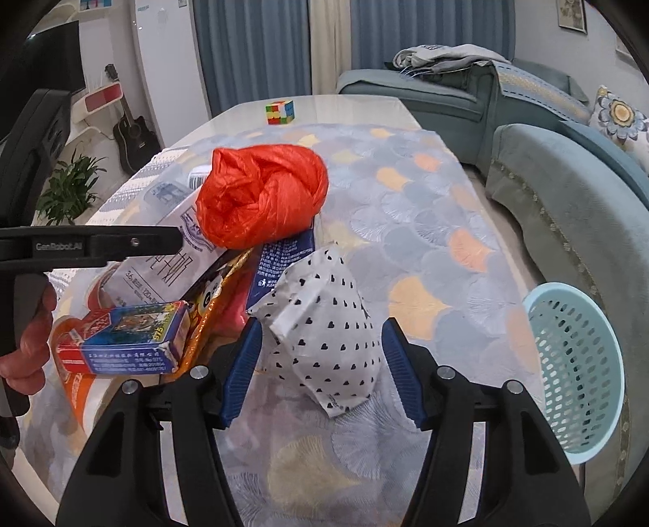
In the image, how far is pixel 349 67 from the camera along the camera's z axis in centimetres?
156.0

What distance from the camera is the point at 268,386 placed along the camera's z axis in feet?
0.47

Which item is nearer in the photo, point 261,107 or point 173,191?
point 173,191

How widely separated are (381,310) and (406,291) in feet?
0.09

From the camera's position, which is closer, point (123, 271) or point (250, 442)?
point (250, 442)

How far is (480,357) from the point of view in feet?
0.47

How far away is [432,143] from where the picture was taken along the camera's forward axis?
1.322ft

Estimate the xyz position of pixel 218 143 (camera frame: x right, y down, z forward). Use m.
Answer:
(-0.231, -0.264, 0.469)

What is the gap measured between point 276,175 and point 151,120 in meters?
2.16

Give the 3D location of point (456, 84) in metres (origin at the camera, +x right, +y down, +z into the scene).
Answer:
(0.699, -0.950, 0.932)

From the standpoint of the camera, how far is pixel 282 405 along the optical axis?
13.5 centimetres

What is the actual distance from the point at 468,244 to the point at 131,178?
66.5 centimetres

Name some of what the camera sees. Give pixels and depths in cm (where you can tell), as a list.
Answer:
- orange bag (259, 198): 14.4 cm
- blue sofa (568, 178)
- puzzle cube (280, 113): 53.4 cm
- light blue basket (576, 373)
- small card box (121, 341): 9.7 cm
- orange cup (82, 390)

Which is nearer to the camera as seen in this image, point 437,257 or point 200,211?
point 200,211

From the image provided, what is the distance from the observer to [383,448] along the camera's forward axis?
0.369 ft

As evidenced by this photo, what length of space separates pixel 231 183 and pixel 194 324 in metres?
0.09

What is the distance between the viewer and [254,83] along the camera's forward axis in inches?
65.09

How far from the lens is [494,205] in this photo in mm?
909
